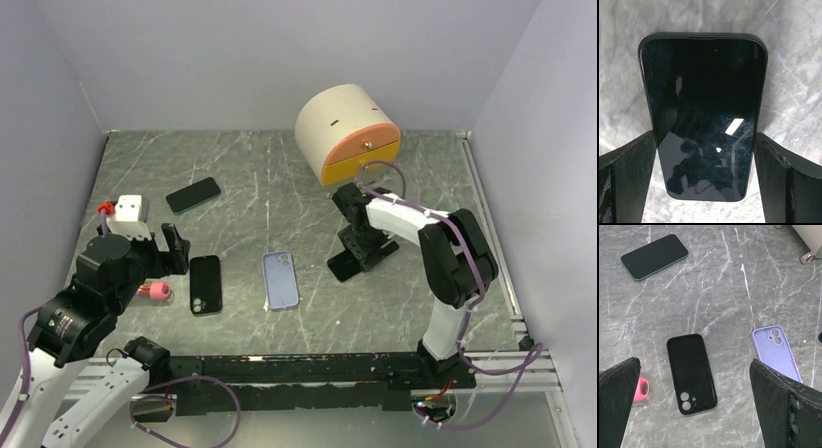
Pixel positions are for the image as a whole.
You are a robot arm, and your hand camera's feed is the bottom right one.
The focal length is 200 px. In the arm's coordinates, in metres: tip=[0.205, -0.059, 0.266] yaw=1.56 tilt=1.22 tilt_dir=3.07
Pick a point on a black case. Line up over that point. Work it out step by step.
Black case: at (691, 373)
Where the gripper would land: (676, 387)
Offset right in the image: about 0.027 m
Offset up in the image: about 0.027 m
Image right, in the arm's axes = (cos(yaw), sin(yaw)) = (cos(1.56), sin(1.56)) = (0.011, 1.000)
Image up, in the arm's axes = (-sin(yaw), cos(yaw)) = (-1.000, 0.011)
Move = offset right * image right + offset up * image up = 0.027 * (0.011, 1.000) + 0.027 * (-1.000, 0.011) = (-0.027, 0.027) m
Target = tip + move = (0.205, -0.059) + (-0.027, 0.027) = (0.178, -0.032) m
Distance to move = sqrt((-0.027)^2 + 0.027^2) = 0.038 m
Lined up already (within 0.02 m)? 0.038 >= 0.02, so no
